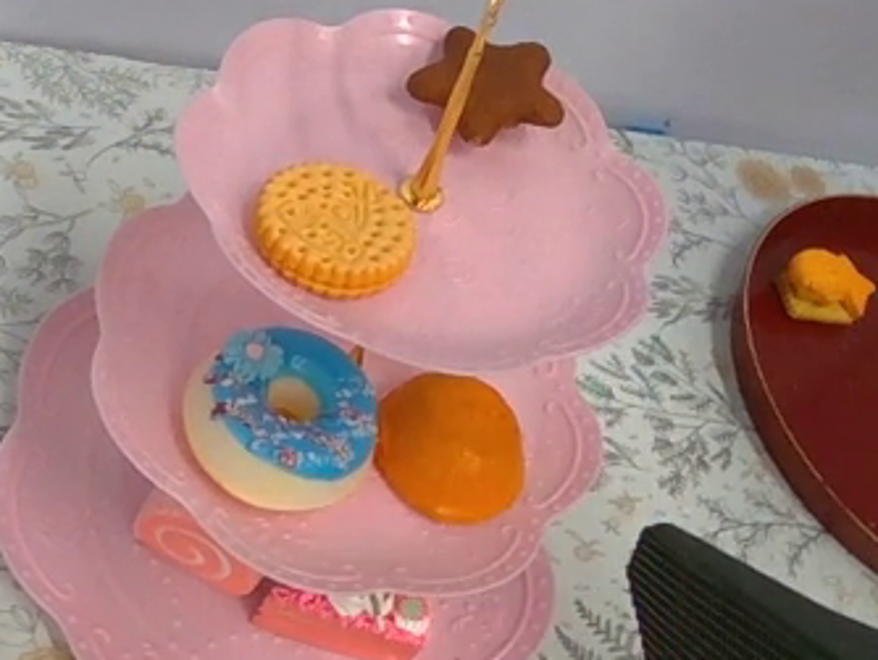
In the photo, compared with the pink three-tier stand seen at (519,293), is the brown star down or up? Up
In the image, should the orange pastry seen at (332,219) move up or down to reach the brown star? Up
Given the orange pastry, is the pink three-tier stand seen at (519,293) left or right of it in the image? Right
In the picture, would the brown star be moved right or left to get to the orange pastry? Left
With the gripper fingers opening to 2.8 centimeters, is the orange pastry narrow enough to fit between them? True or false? False
